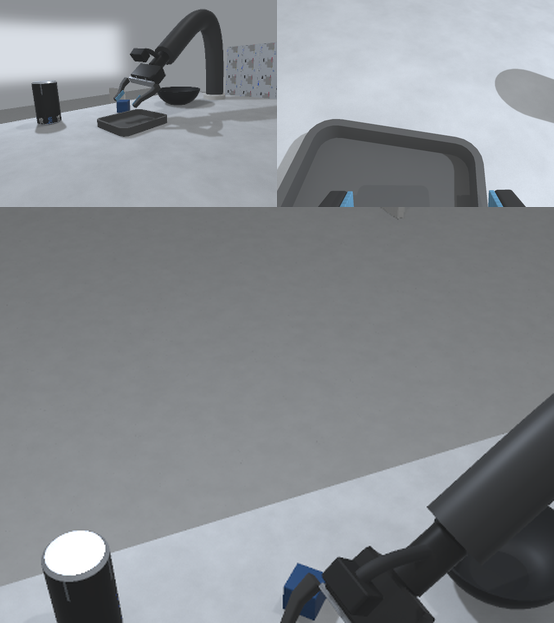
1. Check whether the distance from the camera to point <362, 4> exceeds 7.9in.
Yes.
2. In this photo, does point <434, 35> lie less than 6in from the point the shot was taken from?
No.
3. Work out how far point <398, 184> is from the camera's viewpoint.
~6.9in.
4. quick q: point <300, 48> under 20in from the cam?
Yes.
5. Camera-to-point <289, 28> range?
~11.6in.
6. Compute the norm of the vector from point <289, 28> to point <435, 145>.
~9.3in.
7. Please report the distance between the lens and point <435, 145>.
~7.4in.
